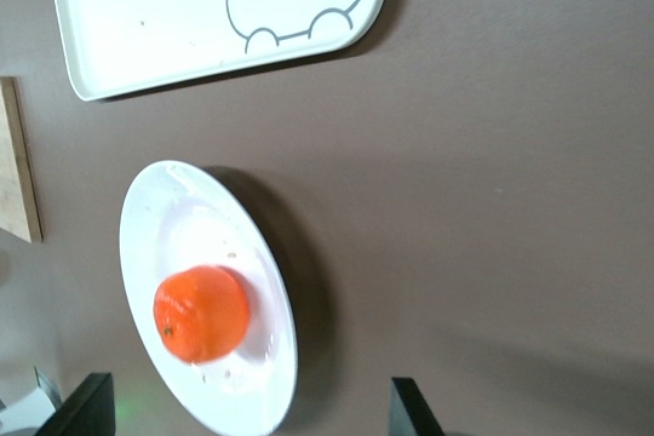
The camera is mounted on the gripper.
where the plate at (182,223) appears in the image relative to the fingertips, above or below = above
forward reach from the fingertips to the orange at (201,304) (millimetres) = 167
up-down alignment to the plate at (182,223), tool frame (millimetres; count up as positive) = +27
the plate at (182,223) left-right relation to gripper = left
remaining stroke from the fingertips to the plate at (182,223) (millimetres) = 238
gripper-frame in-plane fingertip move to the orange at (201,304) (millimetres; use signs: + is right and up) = [-48, -22]
